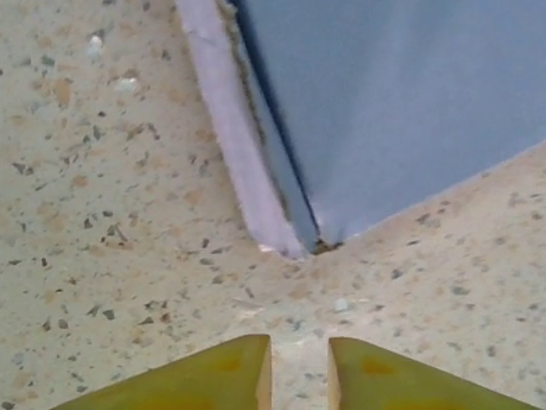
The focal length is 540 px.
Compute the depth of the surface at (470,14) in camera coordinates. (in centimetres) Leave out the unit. 11.8
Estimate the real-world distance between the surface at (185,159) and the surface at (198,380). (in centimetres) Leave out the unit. 6.6
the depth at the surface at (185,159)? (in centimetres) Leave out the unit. 13.1
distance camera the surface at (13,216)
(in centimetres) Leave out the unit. 11.8
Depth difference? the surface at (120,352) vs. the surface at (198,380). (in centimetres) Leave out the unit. 5.4
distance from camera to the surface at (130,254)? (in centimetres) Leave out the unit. 12.8
